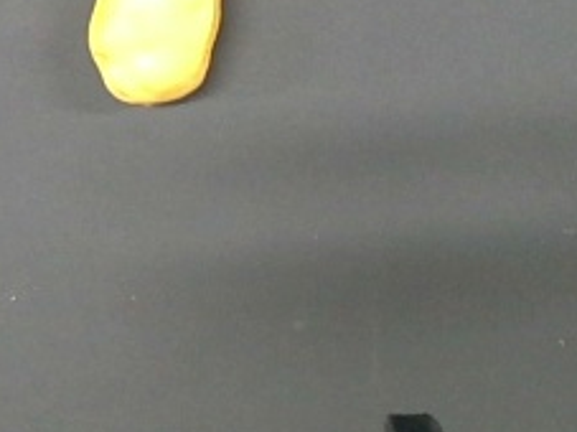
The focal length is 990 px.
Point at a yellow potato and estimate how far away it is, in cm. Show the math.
Position in the image: (158, 11)
Endpoints: (95, 8), (219, 8)
Apparent size = 219 − 95 = 124 px
True size ≈ 6.0 cm
Distance = focal length × true size / apparent size = 990 × 6.0 / 124 = 47.9 cm
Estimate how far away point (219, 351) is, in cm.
55.2
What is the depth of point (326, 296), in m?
0.545
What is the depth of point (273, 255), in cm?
54.1
